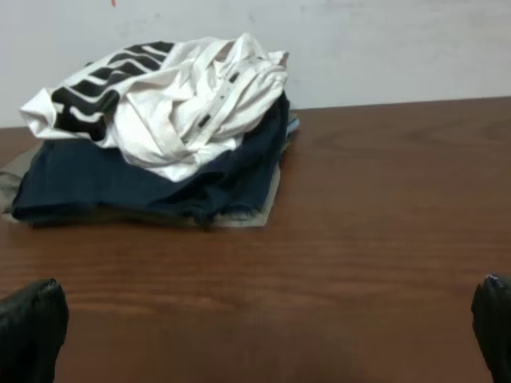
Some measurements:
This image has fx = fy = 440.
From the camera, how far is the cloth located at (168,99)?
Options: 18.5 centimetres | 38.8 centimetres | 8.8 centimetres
38.8 centimetres
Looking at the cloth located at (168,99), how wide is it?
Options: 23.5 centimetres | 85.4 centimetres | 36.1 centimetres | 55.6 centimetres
23.5 centimetres
